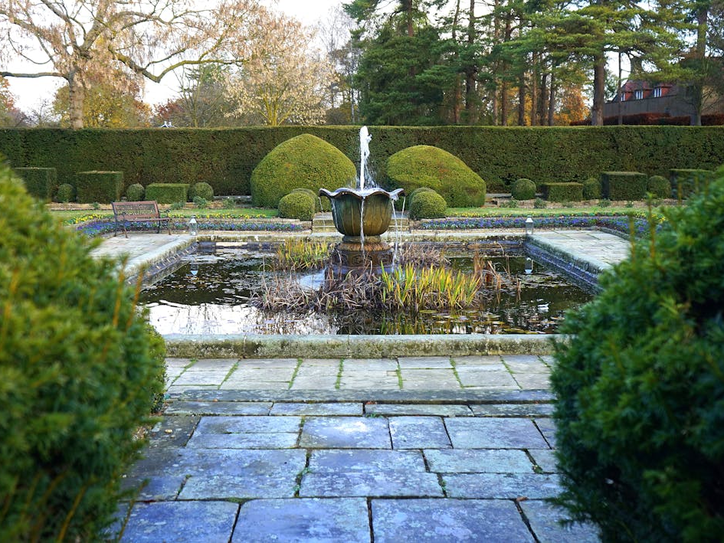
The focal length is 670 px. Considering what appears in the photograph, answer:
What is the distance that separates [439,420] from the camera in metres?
3.59

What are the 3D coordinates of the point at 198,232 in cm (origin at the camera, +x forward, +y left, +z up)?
(1325, 326, 78)

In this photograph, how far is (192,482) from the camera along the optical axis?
9.24ft

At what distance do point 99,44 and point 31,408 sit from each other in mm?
25004

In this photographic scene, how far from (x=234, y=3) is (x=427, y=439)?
23631mm

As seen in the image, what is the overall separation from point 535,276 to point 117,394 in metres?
8.09

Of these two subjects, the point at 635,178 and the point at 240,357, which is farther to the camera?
the point at 635,178

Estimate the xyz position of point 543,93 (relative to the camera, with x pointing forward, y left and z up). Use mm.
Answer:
(31237, -8469, 8299)

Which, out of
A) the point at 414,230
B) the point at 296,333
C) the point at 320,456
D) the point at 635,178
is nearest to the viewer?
the point at 320,456

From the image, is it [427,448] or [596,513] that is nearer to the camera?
[596,513]

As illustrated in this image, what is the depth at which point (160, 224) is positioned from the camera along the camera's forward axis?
1391 cm

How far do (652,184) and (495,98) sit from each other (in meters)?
16.1

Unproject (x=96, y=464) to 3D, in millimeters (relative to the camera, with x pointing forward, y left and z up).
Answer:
(1464, 589, -428)

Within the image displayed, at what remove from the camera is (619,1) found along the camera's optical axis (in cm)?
2537

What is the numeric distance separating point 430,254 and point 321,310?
9.20ft

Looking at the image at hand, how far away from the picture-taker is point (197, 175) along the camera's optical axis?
21.4 metres

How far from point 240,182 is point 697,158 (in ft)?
49.6

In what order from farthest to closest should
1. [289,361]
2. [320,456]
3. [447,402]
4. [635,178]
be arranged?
1. [635,178]
2. [289,361]
3. [447,402]
4. [320,456]

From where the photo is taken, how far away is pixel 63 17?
22.2 meters

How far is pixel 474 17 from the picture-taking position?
3003cm

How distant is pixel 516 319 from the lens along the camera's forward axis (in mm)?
6654

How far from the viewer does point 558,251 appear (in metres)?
10.1

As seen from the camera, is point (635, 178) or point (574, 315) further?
point (635, 178)
